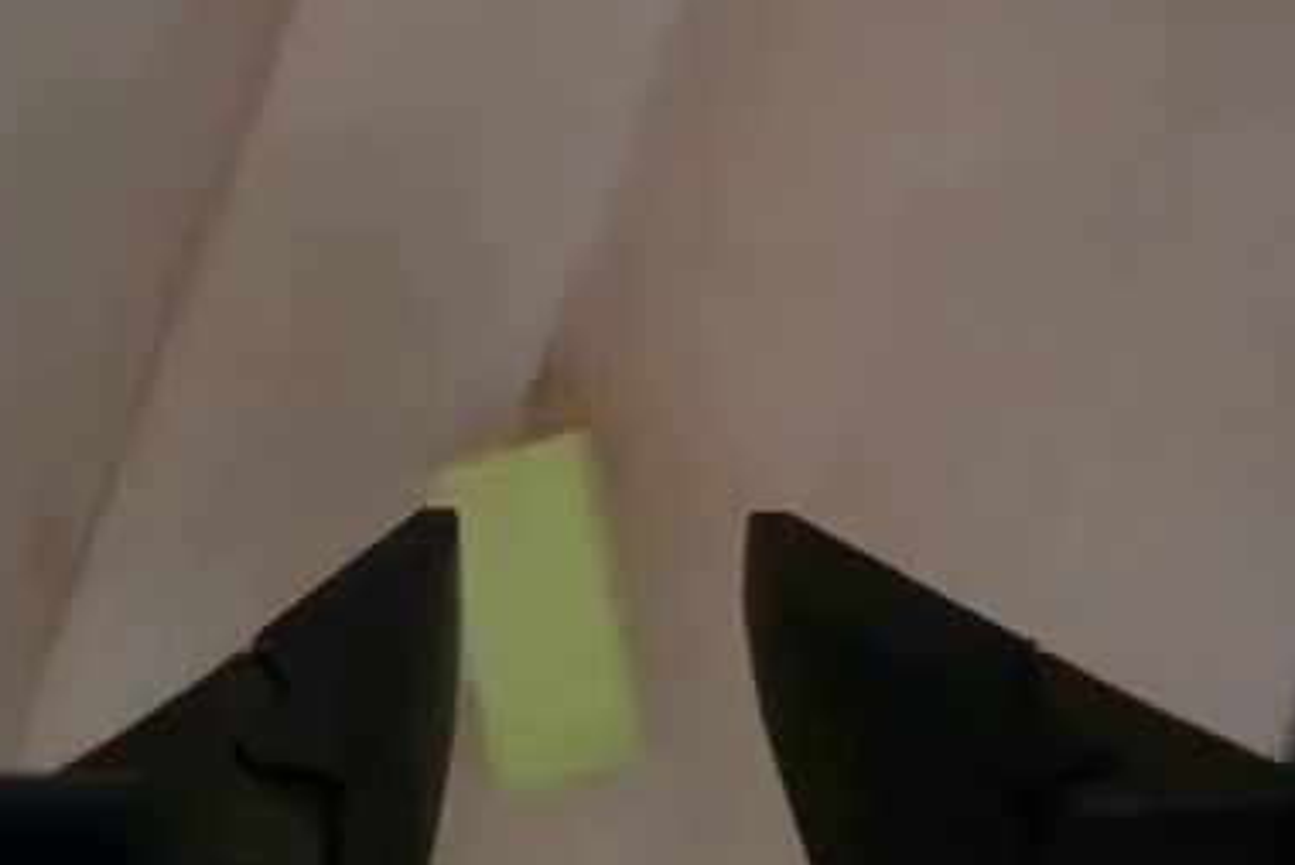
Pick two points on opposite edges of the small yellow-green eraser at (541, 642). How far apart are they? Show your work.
Actual span ≈ 5.0 cm
Edge pixels: (506, 447), (567, 784)
Span in the image = sqrt((567 - 506)^2 + (784 - 447)^2) = 342 px
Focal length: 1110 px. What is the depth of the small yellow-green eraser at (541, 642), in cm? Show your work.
Depth = focal length * actual span / span in the image = 1110 * 5.0 / 342 = 16.2 cm
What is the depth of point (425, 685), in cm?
8.6
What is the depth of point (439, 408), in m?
0.15
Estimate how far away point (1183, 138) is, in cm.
17.7
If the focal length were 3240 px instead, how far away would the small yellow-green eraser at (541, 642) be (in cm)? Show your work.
Depth = focal length * actual span / span in the image = 3240 * 5.0 / 342 = 47.4 cm
